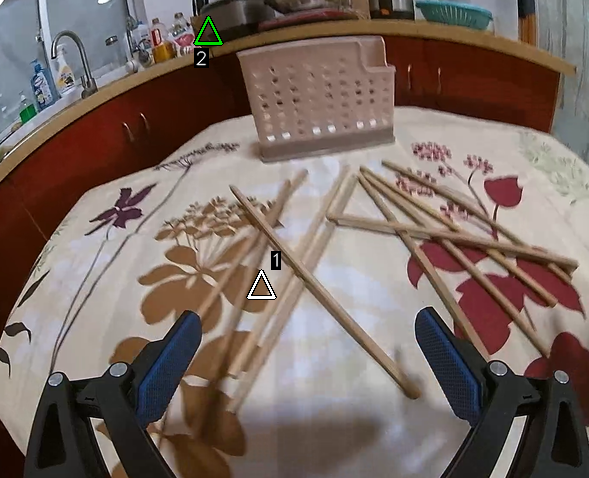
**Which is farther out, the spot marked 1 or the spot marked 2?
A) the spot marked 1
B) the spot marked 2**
B)

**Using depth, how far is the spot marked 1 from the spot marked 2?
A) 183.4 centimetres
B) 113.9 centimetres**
B)

